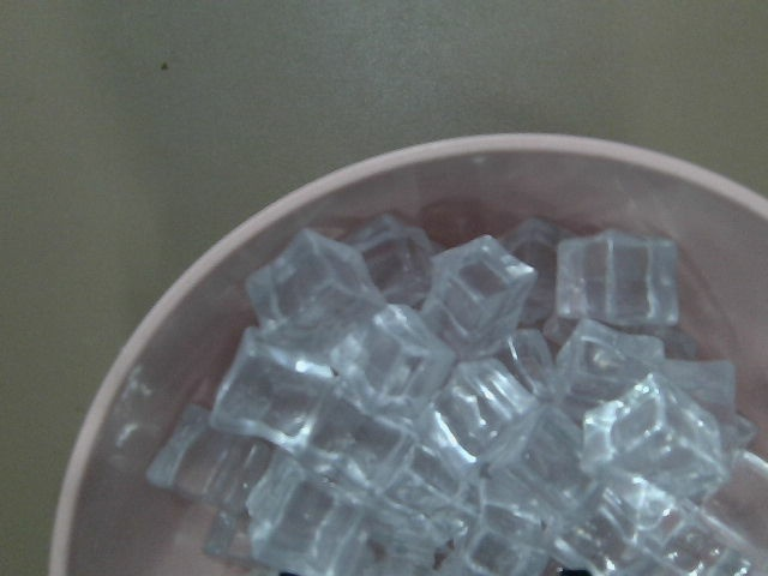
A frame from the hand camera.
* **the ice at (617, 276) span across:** 3 centimeters
